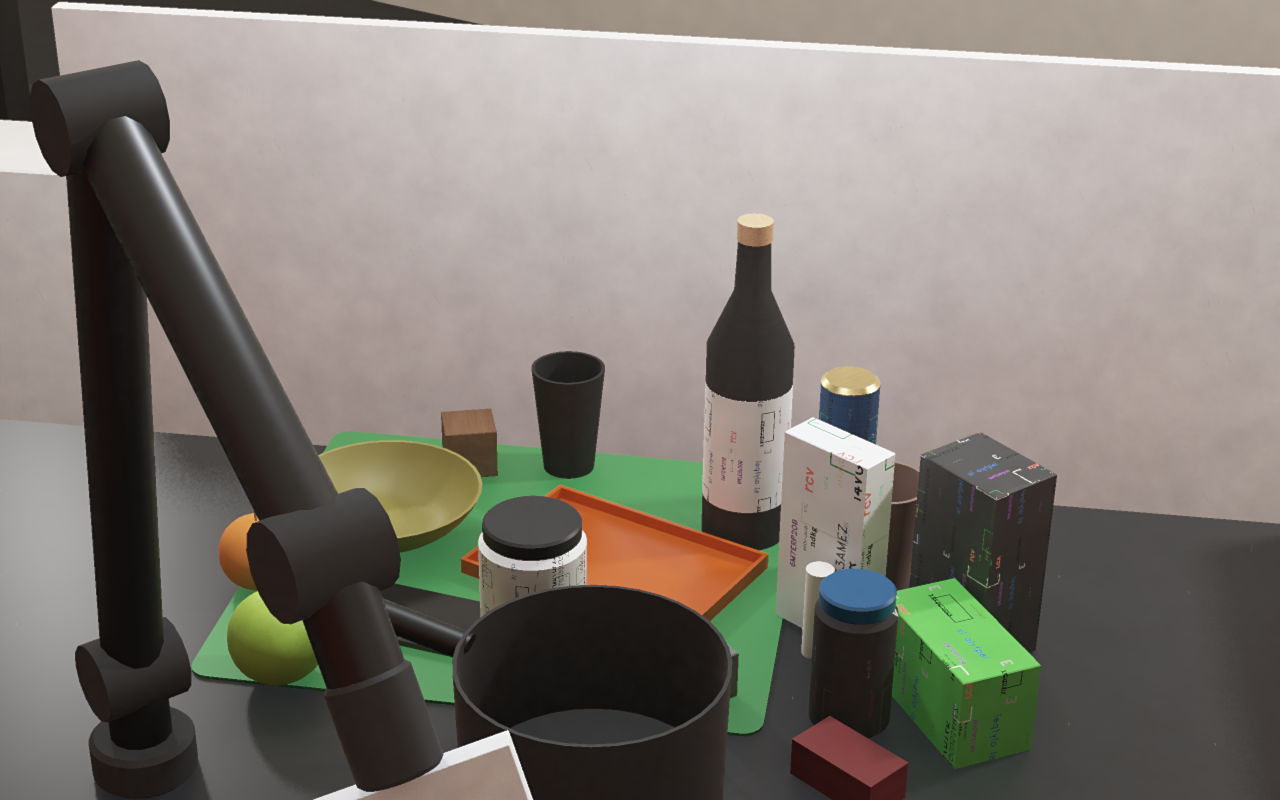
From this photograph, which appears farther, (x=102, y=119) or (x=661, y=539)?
(x=661, y=539)

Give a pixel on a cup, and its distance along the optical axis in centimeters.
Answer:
(568, 410), 185.9 centimeters

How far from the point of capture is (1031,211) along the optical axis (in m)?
2.071

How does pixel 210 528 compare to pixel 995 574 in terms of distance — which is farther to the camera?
pixel 210 528

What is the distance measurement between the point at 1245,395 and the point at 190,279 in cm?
132.6

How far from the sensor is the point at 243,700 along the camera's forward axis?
1590 millimetres

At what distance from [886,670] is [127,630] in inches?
22.01

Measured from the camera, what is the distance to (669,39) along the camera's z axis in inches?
80.71

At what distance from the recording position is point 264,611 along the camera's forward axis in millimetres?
1571

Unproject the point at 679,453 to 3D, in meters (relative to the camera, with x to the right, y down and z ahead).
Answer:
(0.044, 0.060, 2.262)

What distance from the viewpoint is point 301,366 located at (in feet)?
7.485

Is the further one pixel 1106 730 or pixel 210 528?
pixel 210 528

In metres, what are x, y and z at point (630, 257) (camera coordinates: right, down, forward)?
(-0.010, -0.153, 2.160)

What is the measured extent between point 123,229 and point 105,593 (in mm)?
335

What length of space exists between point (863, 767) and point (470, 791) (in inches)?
17.67

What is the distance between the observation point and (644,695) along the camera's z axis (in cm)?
155.9

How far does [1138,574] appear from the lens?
176.8 centimetres

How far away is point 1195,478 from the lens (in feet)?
7.162
